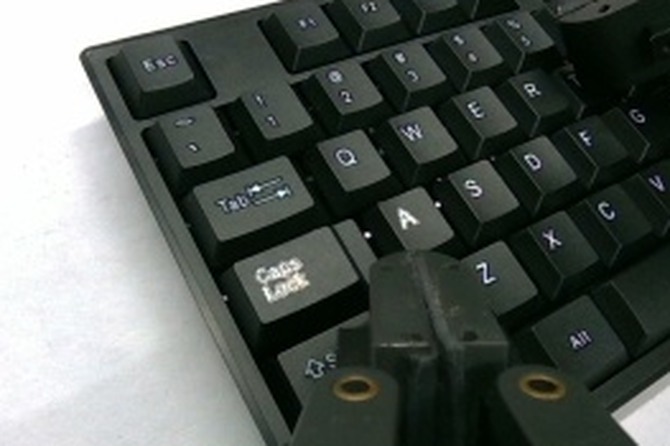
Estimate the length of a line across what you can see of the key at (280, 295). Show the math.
True size ≈ 2.4 cm
Edges: (236, 316), (350, 264)
Size in pixels = √((350 − 236)² + (316 − 264)²) = 125 px
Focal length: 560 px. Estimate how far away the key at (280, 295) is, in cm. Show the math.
Distance from the camera = focal length × true size / size in pixels = 560 × 2.4 / 125 = 10.8 cm
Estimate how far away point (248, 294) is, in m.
0.10
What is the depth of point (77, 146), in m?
0.14
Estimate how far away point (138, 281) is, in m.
0.12
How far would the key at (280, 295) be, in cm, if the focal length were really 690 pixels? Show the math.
Distance from the camera = focal length × true size / size in pixels = 690 × 2.4 / 125 = 13.2 cm
